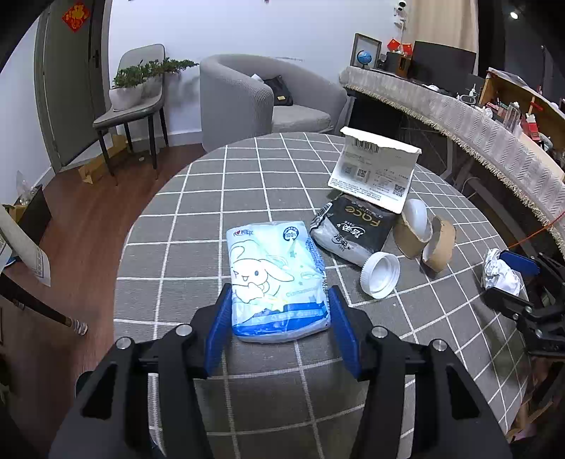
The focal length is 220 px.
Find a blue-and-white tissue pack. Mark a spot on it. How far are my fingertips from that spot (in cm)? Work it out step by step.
Where the fingertips would meet: pixel (280, 290), depth ≈ 13.1 cm
Blue-and-white tissue pack: pixel (277, 270), depth ≈ 12.2 cm
Forward = object depth − fingertip depth = 12.2 − 13.1 = -0.9 cm
Right of the fingertips ≈ -0.2 cm
Down from the fingertips ≈ -1.4 cm
Distance = √(forward² + right² + down²) = √((-0.9)² + (-0.2)² + (-1.4)²) = 1.7 cm
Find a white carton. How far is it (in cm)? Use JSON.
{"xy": [373, 169], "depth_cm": 18.6}
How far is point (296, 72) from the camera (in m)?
1.073
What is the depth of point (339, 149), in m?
0.310
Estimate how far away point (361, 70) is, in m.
1.076
